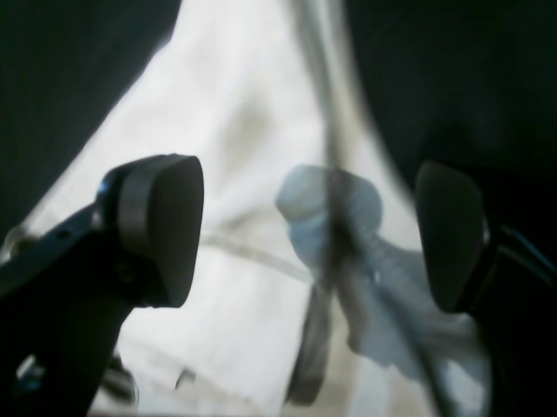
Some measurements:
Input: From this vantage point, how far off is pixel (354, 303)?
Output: about 6.5 in
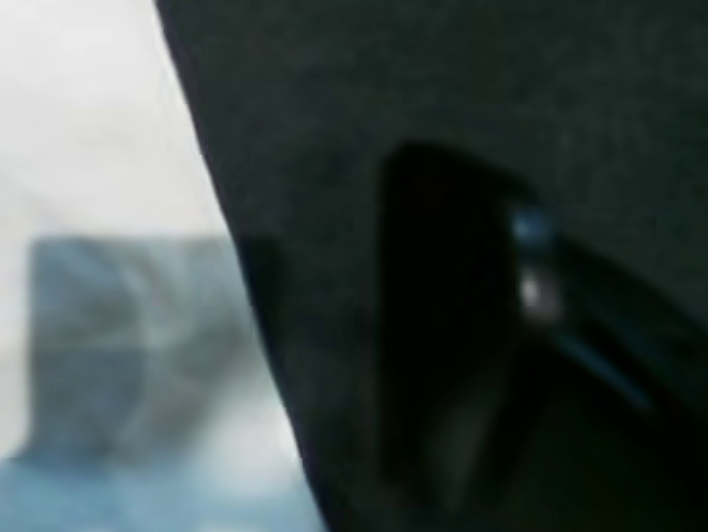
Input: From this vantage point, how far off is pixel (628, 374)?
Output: about 2.8 in
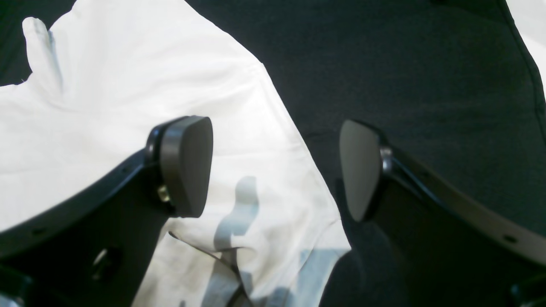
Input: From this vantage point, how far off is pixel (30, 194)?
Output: about 7.6 in
